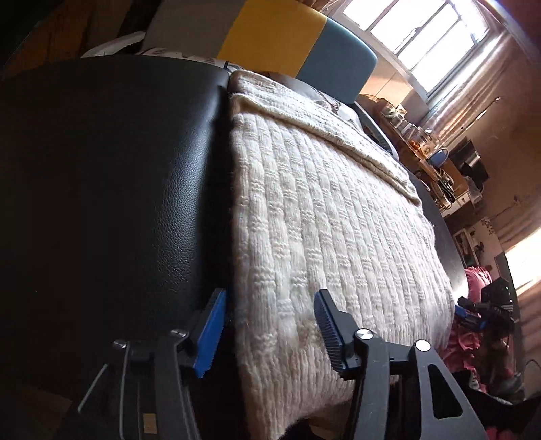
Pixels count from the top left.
| farther of the surface at (179,236) and the surface at (387,169) | the surface at (387,169) |
| depth at the surface at (161,348) | 6.0 centimeters |
| lens-to-surface at (184,142) distance | 18.8 centimeters |
| true distance the surface at (161,348) to the surface at (184,142) | 19.5 centimeters |
